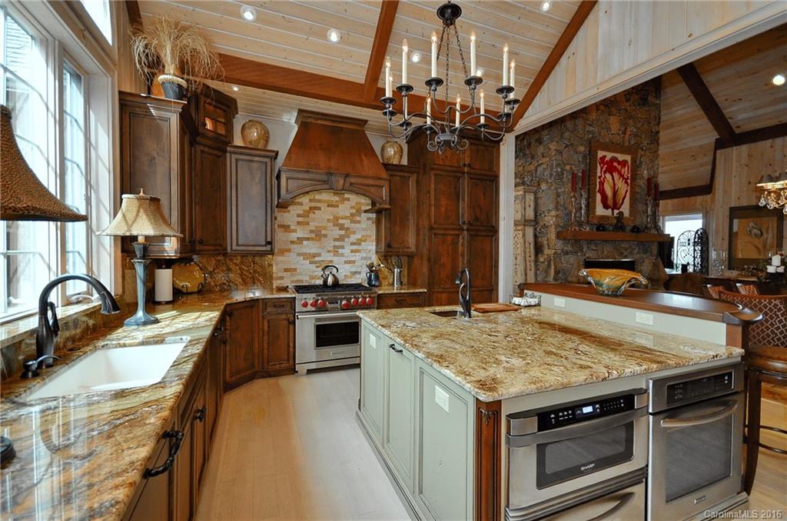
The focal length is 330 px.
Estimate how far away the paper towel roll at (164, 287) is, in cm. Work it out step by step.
Endpoints: (164, 268), (164, 303)
Actual size ~ 30.8 cm
Size in the image = 303 - 268 = 35 px
Depth = focal length * actual size / size in the image = 330 * 30.8 / 35 = 290.4 cm
